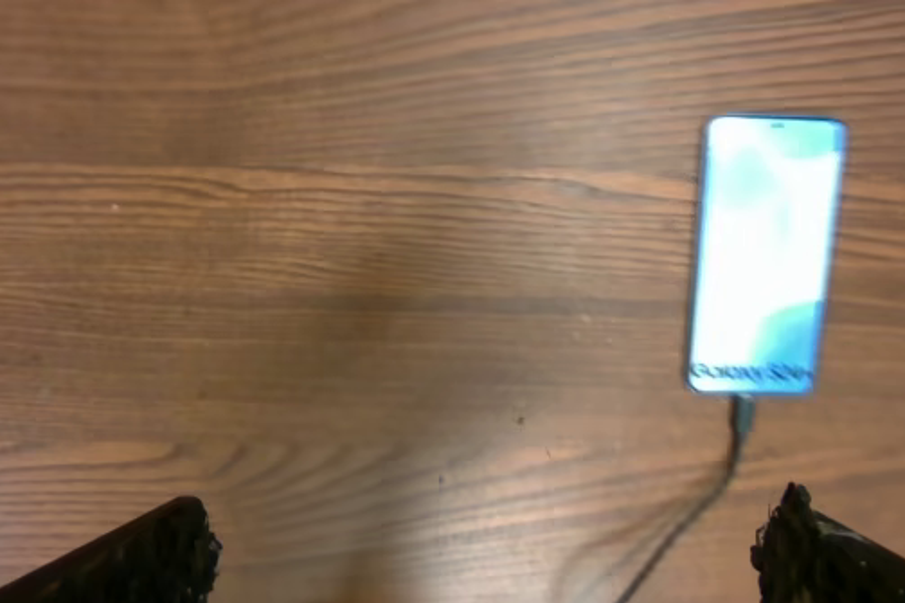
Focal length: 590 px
From the image, the width of the phone is estimated at 7.5 centimetres.
End to end, the phone spans about 15.6 centimetres.
Looking through the camera, the phone is about 32.1 centimetres away.
